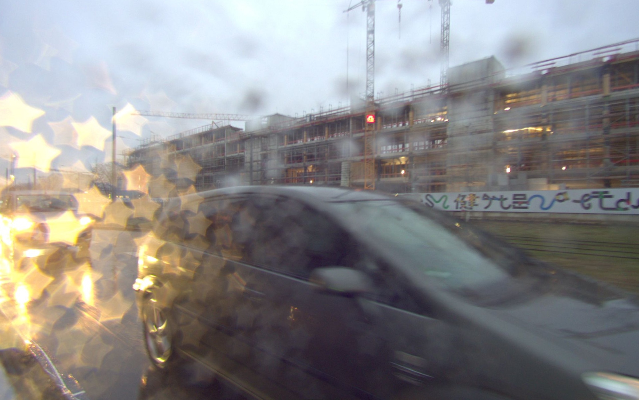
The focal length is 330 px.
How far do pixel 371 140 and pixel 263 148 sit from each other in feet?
87.9

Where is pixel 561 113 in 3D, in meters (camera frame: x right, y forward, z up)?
(29.37, 39.49, 9.90)

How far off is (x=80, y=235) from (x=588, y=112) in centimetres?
4968

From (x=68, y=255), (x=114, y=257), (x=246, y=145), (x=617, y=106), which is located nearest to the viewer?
(x=114, y=257)

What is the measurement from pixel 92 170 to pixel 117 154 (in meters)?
5.07

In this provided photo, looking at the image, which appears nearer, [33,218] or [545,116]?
[33,218]

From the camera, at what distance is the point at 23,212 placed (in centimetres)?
871

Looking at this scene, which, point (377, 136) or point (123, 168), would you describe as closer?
point (123, 168)

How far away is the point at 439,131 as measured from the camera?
4922cm

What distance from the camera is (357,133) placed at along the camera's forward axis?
5480 centimetres

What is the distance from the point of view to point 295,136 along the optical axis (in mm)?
72005

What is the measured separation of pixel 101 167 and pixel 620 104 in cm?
5501

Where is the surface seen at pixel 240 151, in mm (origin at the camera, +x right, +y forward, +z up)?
(-17190, 77442, 10690)

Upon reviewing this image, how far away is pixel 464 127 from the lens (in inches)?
1710

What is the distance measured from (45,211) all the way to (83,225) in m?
0.96

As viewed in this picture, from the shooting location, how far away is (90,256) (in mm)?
9178

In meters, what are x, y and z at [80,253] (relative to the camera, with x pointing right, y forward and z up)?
(-6.54, 9.28, -1.49)

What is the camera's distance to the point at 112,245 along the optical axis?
1069 centimetres

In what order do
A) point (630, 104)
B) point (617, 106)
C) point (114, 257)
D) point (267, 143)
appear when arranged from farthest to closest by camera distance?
point (267, 143), point (617, 106), point (630, 104), point (114, 257)

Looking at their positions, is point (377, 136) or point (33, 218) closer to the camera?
point (33, 218)

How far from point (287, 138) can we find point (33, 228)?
59.4m

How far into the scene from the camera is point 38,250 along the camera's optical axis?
8792 millimetres

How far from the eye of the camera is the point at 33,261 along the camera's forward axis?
8.62m
